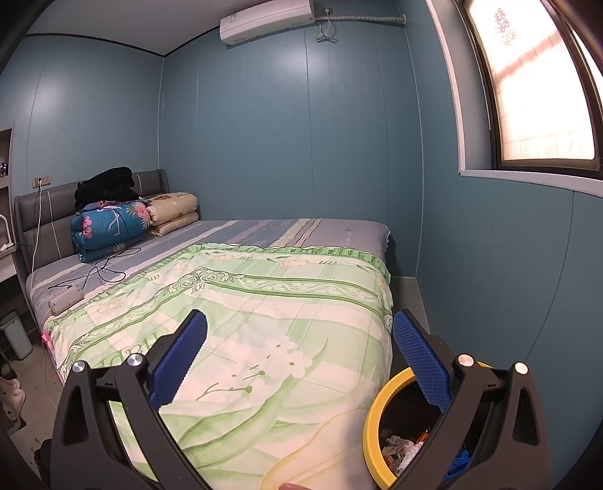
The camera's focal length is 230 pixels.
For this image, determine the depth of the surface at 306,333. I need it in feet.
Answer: 1.5 ft
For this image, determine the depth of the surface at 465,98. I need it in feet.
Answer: 2.1 ft
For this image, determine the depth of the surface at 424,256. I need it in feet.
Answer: 4.8 ft
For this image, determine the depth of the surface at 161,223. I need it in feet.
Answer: 5.6 ft
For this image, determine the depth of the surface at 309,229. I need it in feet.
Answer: 5.0 ft
